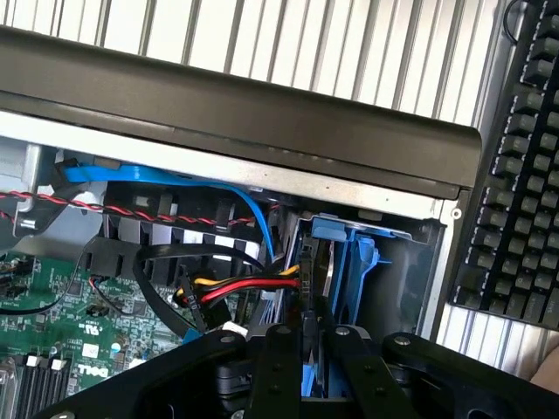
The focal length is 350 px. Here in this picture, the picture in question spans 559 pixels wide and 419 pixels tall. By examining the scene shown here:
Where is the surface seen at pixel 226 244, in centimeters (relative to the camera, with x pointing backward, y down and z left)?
(-22.2, 2.0, 3.4)

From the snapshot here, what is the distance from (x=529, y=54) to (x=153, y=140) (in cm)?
32.8

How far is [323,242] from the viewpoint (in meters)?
0.172

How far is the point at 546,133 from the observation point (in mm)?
293

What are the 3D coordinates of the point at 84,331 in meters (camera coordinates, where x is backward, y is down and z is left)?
(-0.301, 0.105, 0.172)

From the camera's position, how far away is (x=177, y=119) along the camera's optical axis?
5.80 inches

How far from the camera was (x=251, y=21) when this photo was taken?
0.315 metres

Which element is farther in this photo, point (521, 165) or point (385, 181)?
point (521, 165)

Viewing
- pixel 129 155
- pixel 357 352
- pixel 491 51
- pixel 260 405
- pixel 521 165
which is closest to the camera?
pixel 260 405

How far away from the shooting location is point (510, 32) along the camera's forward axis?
0.319 metres

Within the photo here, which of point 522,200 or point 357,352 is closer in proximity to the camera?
point 357,352

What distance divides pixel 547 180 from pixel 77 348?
43.8 centimetres

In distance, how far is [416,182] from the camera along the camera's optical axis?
155 millimetres

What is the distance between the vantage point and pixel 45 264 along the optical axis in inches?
11.68

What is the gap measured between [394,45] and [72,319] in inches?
15.15

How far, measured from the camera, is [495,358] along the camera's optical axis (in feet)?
1.124

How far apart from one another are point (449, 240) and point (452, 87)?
0.228m
